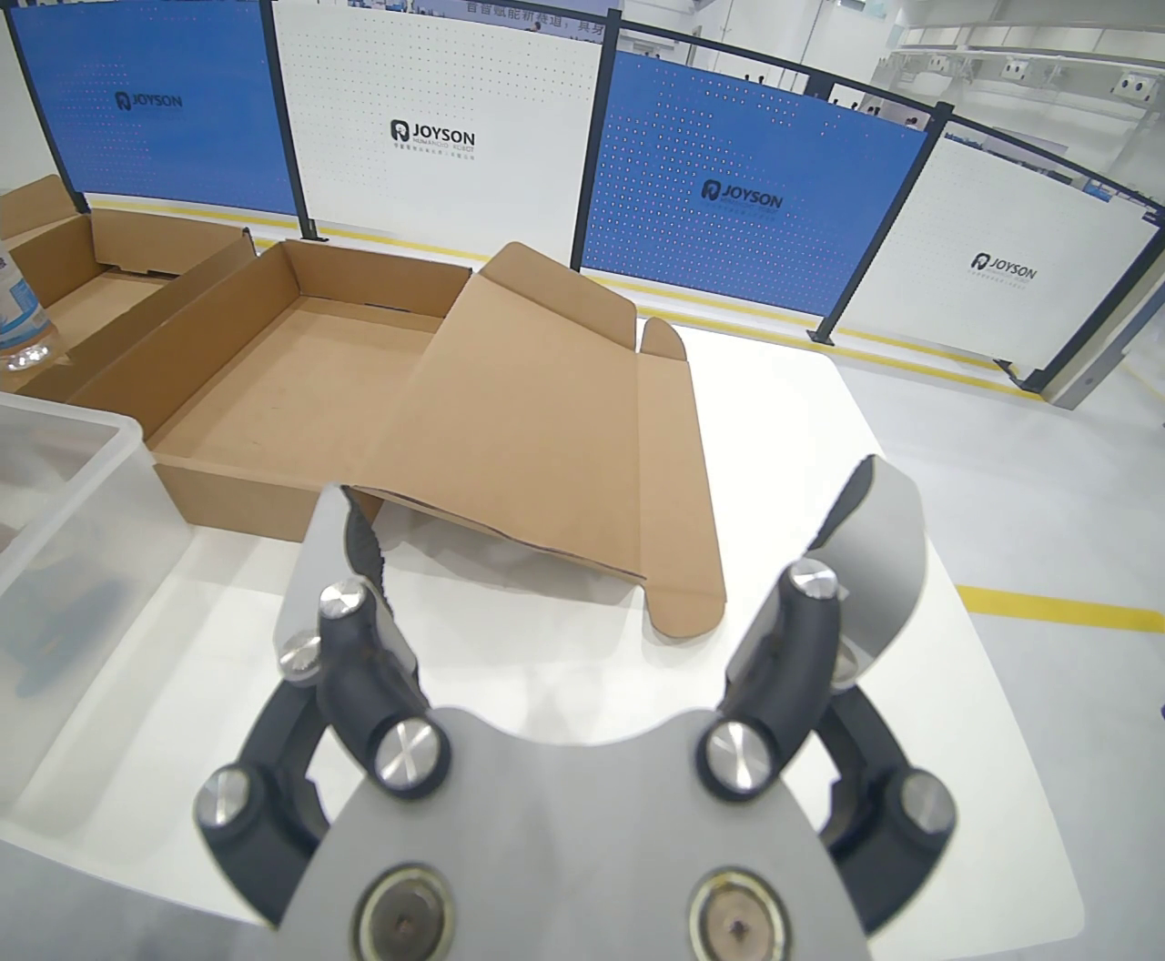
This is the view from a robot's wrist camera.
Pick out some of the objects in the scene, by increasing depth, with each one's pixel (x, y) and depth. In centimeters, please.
- open cardboard box: [516, 399], 36.4 cm
- white partition panel: [444, 133], 198.5 cm
- blue partition panel: [705, 181], 202.2 cm
- white partition panel: [987, 254], 204.8 cm

